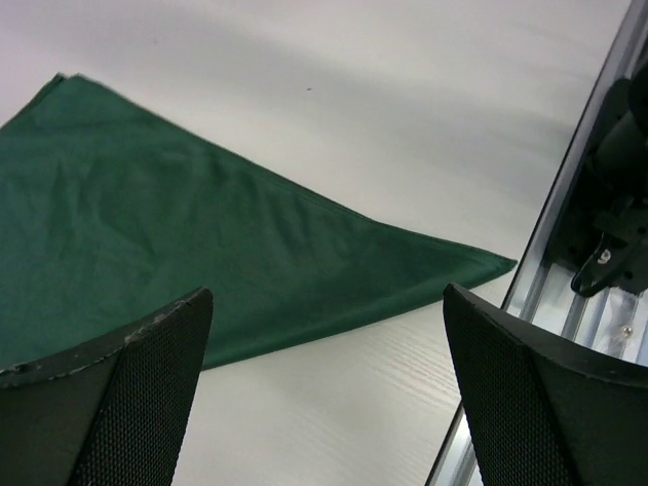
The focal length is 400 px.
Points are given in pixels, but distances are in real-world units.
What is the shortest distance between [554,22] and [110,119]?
455 mm

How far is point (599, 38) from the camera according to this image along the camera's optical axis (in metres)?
0.393

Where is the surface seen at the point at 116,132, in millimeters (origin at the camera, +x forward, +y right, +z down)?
(381, -197, -105)

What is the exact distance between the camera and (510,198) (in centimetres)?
32.8

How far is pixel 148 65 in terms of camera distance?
0.419 meters

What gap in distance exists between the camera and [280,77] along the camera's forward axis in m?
0.400

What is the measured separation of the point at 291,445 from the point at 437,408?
0.331 ft

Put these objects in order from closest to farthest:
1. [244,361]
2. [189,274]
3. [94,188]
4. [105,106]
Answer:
[244,361] < [189,274] < [94,188] < [105,106]

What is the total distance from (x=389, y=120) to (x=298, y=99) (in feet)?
0.297

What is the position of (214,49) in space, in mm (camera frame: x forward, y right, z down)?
(422, -115, -203)

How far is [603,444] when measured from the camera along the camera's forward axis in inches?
2.40

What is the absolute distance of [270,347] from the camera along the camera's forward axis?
0.288 metres

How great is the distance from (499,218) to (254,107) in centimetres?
24.4

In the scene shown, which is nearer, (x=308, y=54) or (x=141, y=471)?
(x=141, y=471)

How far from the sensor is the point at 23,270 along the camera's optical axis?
0.328 meters

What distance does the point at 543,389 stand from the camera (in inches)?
3.05

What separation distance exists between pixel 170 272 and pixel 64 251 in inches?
3.83

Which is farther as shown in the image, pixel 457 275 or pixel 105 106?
pixel 105 106

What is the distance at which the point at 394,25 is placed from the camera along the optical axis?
41.9 centimetres

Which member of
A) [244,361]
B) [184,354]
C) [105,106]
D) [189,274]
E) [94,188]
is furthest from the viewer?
[105,106]

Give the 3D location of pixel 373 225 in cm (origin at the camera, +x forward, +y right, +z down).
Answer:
(32.4, 4.0, -1.4)

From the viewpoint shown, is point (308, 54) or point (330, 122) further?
point (308, 54)

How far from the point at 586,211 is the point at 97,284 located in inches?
15.29
